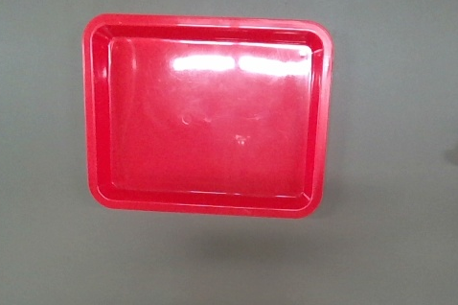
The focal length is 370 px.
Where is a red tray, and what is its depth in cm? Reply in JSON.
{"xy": [209, 115], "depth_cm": 53.0}
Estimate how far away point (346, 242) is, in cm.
56.0
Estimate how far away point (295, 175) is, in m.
0.543
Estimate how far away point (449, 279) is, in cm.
56.7
